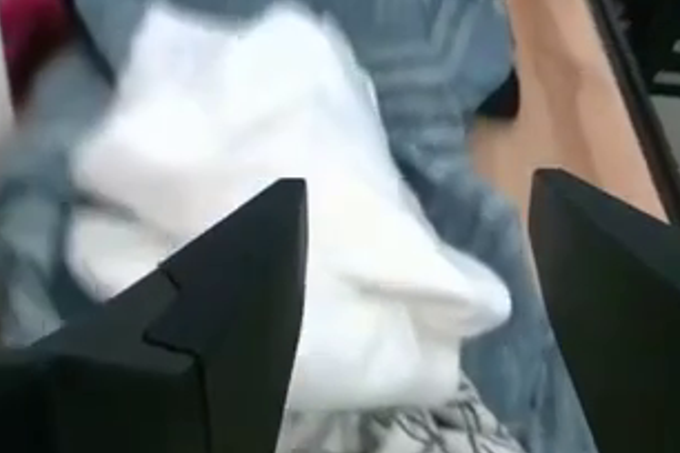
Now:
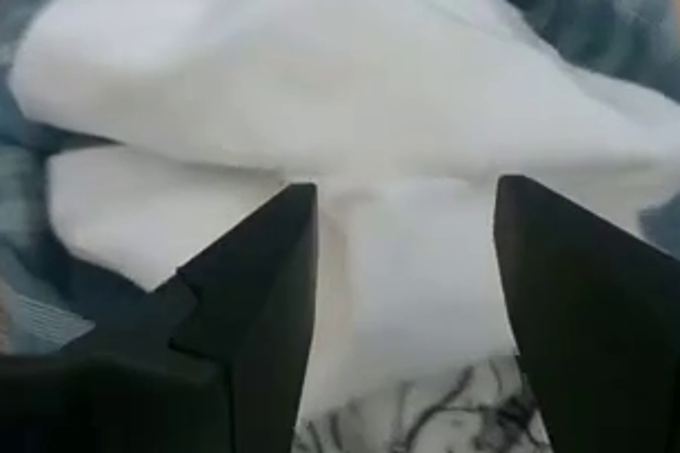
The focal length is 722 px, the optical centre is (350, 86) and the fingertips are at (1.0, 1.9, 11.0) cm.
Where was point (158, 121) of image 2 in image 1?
[172, 207]
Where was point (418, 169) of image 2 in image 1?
[333, 274]
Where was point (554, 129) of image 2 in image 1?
[414, 270]
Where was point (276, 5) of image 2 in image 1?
[267, 150]
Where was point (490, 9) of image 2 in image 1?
[394, 191]
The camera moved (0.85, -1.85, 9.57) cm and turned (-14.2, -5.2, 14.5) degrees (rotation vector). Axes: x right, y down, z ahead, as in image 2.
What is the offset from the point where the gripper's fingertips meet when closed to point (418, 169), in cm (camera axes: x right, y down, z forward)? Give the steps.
Same point in image 1: (333, 274)
Lens distortion: small
With the camera's turn undone = (333, 274) rotated by (14.2, 5.2, -14.5) degrees = (422, 83)
Shift in y = 83 - 169 = -86 px
Pixels from centre = 83 - 86 = -3 px
Depth = (focal length * move down - pixels from centre * move ahead) / shift = (722 * (-1.85) - (-3) * 9.57) / (-86) = (-1335.7 - (-28.71)) / (-86) = -1306.99 / (-86) = 15.2 cm
Right of the camera = (x - centre x) * depth / focal length = (418 - 350) * 15.2 / 722 = 1.4 cm
Down from the camera = (y - centre y) * depth / focal length = (169 - 86) * 15.2 / 722 = 1.7 cm
From the fingertips = (right, down, depth) - fingertips = (1.4, 1.7, 15.2) - (1.0, 1.9, 11.0) = (0.4, -0.2, 4.2) cm
Between the fingers? no
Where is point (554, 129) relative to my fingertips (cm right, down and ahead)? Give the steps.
Same point in image 1: (414, 270)
Lens distortion: small
With the camera's turn undone = (414, 270) rotated by (14.2, 5.2, -14.5) degrees = (499, 61)
Shift in y = 61 - 129 = -68 px
Pixels from centre = 61 - 86 = -25 px
Depth = (focal length * move down - pixels from centre * move ahead) / shift = (722 * (-1.85) - (-25) * 9.57) / (-68) = (-1335.7 - (-239.25)) / (-68) = -1096.45 / (-68) = 16.1 cm
Right of the camera = (x - centre x) * depth / focal length = (554 - 350) * 16.1 / 722 = 4.5 cm
Down from the camera = (y - centre y) * depth / focal length = (129 - 86) * 16.1 / 722 = 1.0 cm
From the fingertips = (right, down, depth) - fingertips = (4.5, 1.0, 16.1) - (1.0, 1.9, 11.0) = (3.5, -0.9, 5.1) cm
Between the fingers? no
